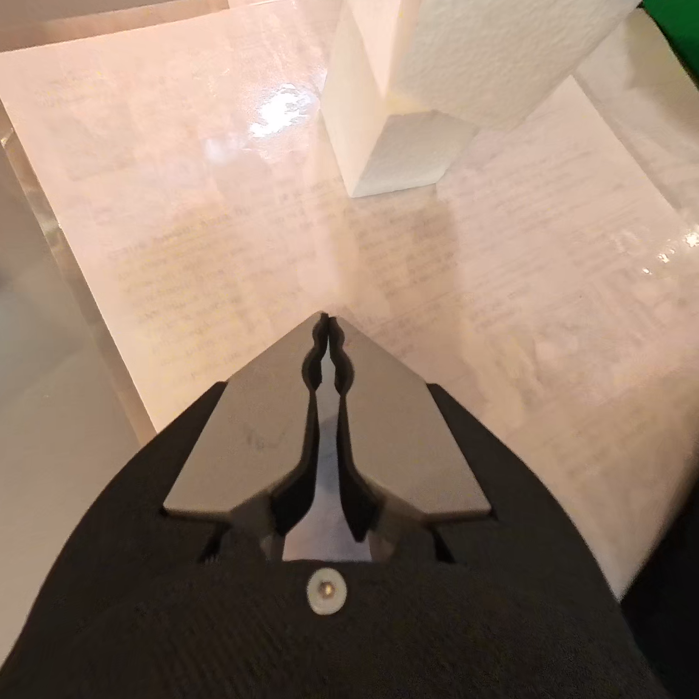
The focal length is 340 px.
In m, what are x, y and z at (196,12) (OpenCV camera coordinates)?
(-0.072, -0.158, 0.158)

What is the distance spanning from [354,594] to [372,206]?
0.517 feet

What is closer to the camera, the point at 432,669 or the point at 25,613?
the point at 432,669

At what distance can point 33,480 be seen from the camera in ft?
0.38

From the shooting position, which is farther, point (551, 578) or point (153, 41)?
point (153, 41)

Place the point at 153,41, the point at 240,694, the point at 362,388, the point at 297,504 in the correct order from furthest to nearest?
the point at 153,41, the point at 362,388, the point at 297,504, the point at 240,694

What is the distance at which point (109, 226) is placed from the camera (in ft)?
0.44

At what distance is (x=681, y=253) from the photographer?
8.27 inches

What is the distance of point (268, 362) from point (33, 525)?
104mm

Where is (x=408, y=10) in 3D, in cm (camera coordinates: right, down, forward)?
(1.6, -9.5, 9.8)

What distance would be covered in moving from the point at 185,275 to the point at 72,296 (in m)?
0.04

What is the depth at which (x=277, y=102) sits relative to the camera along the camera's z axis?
16.3 centimetres

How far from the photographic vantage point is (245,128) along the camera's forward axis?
0.513 ft

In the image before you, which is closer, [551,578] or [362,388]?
[551,578]

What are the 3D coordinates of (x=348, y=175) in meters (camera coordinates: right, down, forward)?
(-0.001, -0.080, 0.158)

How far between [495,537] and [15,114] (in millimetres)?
216

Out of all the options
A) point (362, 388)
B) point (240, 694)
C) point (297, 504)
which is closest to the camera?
point (240, 694)

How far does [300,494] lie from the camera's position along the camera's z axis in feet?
0.23

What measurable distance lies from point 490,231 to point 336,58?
10.4 centimetres

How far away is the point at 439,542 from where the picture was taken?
2.39 inches

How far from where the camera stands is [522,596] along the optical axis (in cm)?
5.1

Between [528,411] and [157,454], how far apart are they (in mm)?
159

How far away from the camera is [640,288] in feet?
0.65
